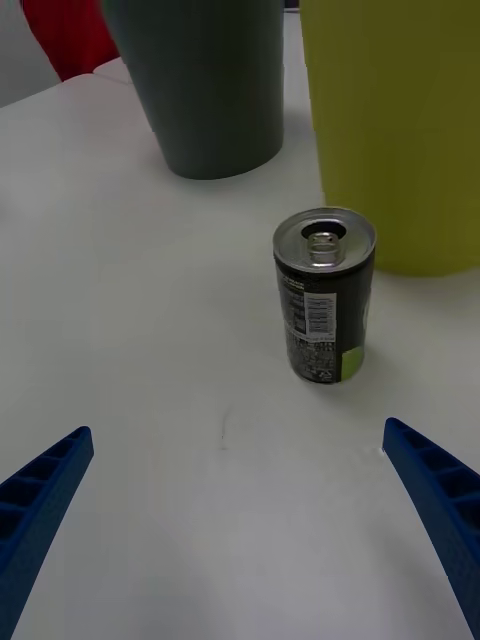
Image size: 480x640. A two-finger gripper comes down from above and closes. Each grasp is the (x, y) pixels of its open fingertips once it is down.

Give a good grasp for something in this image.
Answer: [[257, 279], [389, 281]]

